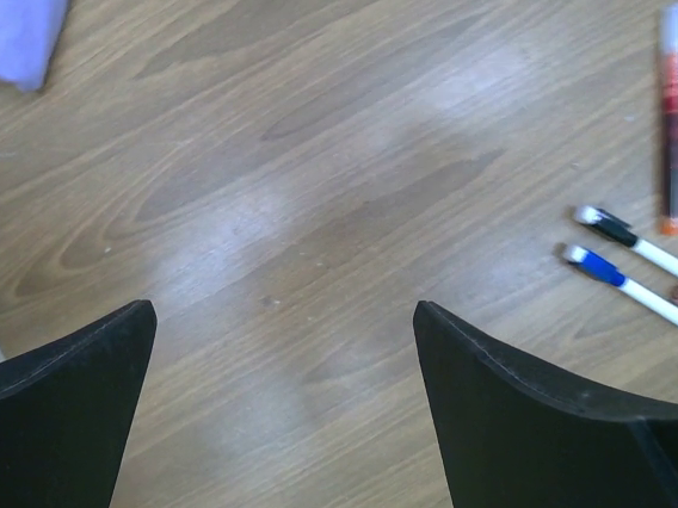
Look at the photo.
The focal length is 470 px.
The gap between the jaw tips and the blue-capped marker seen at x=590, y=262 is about 229 millimeters.
